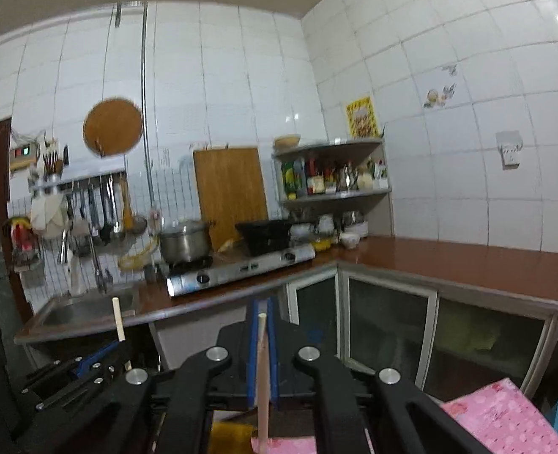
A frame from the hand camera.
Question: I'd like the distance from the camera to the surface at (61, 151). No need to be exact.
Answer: Approximately 104 centimetres.

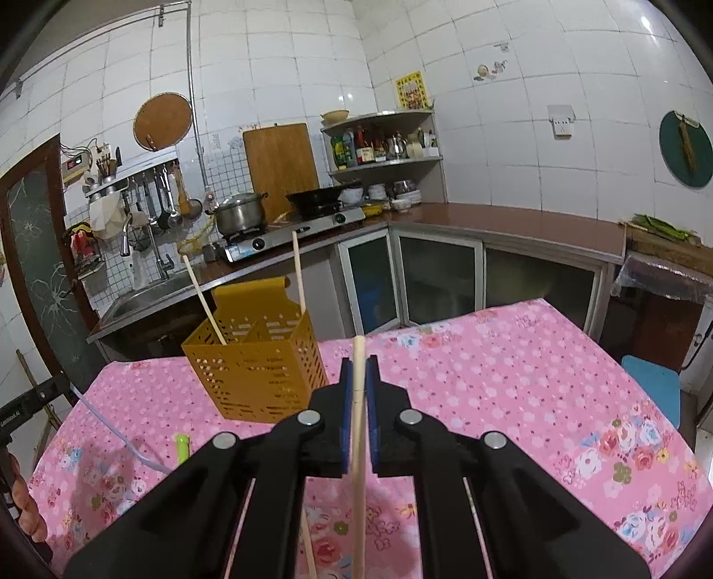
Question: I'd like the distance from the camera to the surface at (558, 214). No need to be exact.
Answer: Approximately 106 centimetres.

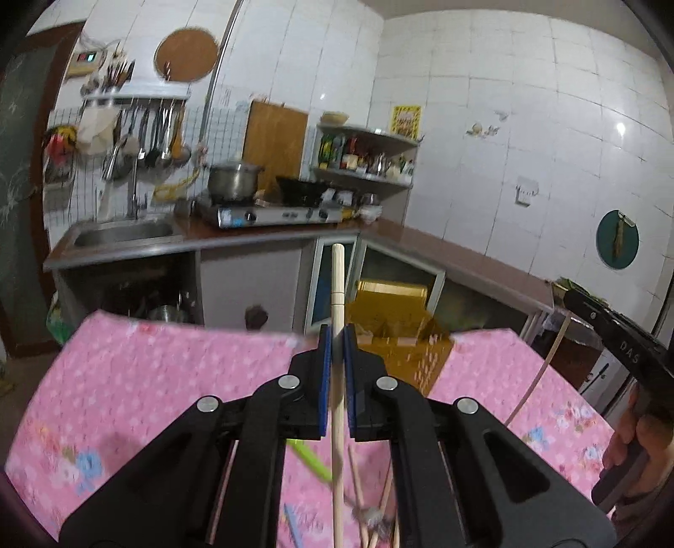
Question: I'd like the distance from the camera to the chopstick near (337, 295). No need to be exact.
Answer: Approximately 12 centimetres.

